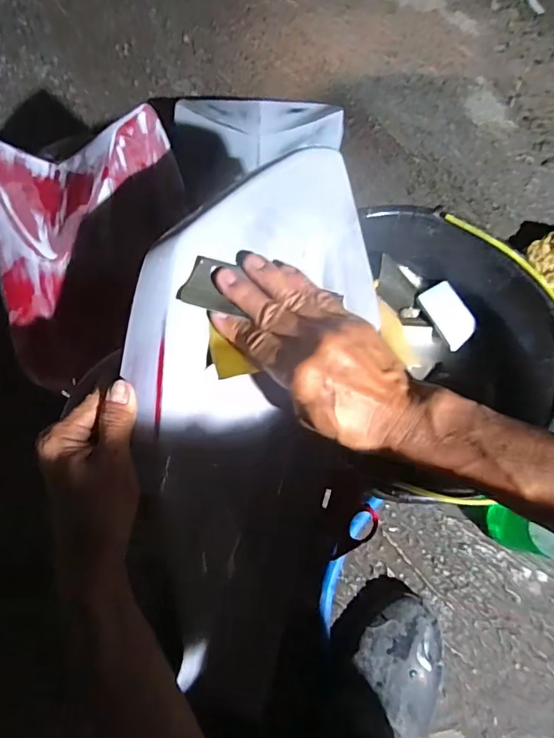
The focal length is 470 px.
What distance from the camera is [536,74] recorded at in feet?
2.743

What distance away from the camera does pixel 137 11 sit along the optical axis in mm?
798

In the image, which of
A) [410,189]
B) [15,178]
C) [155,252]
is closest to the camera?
[155,252]

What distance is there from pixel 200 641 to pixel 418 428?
0.241m

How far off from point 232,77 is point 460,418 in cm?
71.2

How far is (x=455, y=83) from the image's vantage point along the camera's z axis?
31.53 inches

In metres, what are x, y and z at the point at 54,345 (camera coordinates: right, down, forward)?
(-0.220, -0.023, 0.453)

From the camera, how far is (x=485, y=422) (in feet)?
0.964

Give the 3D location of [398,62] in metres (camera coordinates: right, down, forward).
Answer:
(0.195, -0.499, 0.808)

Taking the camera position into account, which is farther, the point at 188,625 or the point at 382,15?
the point at 382,15

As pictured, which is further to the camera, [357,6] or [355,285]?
[357,6]

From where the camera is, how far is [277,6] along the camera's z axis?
2.690 feet

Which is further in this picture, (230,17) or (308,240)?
(230,17)

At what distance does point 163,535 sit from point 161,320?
0.521ft

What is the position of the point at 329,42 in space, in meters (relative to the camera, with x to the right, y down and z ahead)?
(0.083, -0.531, 0.802)

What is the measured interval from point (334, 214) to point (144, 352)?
20.5 centimetres

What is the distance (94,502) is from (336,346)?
0.611ft

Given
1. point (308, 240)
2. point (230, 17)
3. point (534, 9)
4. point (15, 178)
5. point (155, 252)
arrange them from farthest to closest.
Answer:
point (534, 9)
point (230, 17)
point (15, 178)
point (308, 240)
point (155, 252)

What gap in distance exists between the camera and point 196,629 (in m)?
0.362

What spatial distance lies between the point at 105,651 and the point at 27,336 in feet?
0.991

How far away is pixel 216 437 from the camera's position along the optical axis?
34.9cm

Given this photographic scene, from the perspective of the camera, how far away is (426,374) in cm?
52.6

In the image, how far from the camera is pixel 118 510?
303mm
